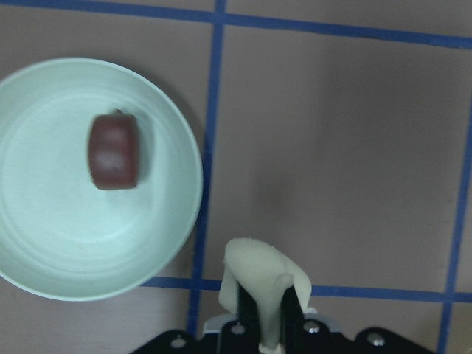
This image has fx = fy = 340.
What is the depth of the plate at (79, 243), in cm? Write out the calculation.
True size ≈ 19.5 cm
Opposite edges: (101, 60), (101, 298)
Apparent size = 298 - 60 = 238 px
Distance from the camera = focal length × true size / apparent size = 340 × 19.5 / 238 = 27.9 cm
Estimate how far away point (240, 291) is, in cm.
14.7
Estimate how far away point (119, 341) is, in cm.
31.1
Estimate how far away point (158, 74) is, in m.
0.30
